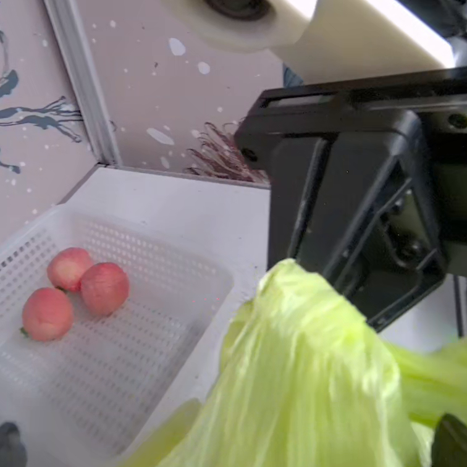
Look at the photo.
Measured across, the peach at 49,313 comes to 65 millimetres.
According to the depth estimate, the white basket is 528 millimetres from the camera.
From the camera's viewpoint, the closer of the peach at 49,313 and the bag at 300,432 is the bag.
